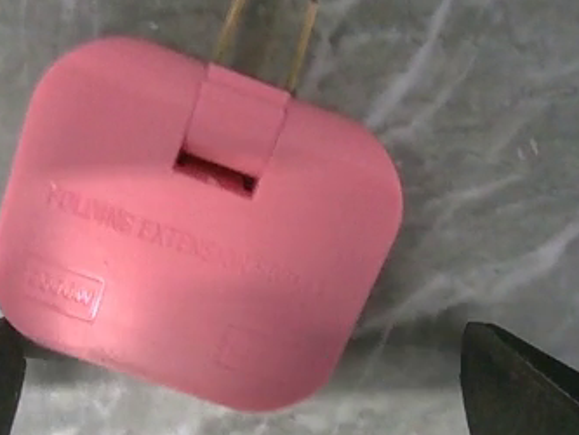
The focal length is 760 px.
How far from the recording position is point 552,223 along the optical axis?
0.147 meters

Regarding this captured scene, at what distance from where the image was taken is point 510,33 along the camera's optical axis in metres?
0.137

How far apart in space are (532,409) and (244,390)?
0.053m

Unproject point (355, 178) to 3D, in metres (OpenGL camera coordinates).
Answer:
(0.011, 0.006, -0.127)

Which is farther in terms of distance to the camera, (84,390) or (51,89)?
(84,390)

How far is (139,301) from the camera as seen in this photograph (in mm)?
132

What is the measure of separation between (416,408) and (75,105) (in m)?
0.092

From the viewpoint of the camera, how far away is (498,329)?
14.0 cm

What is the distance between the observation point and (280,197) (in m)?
0.127

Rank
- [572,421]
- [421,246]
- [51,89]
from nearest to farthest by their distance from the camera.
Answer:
[572,421] → [51,89] → [421,246]

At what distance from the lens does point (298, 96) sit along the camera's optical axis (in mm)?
139

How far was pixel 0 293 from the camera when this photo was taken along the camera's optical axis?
0.132 metres

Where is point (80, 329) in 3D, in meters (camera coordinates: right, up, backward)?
(-0.037, -0.020, -0.134)

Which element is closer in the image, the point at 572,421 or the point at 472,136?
the point at 572,421

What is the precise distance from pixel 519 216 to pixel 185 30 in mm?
72

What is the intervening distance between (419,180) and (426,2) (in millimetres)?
32

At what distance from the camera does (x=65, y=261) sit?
5.12 inches

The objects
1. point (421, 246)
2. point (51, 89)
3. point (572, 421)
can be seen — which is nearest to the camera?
point (572, 421)

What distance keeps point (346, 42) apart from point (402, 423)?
0.262 feet

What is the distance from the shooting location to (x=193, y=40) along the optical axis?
0.136 meters

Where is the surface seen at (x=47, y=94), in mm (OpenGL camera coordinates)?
(-39, 20, -122)

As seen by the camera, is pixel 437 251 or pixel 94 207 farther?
pixel 437 251
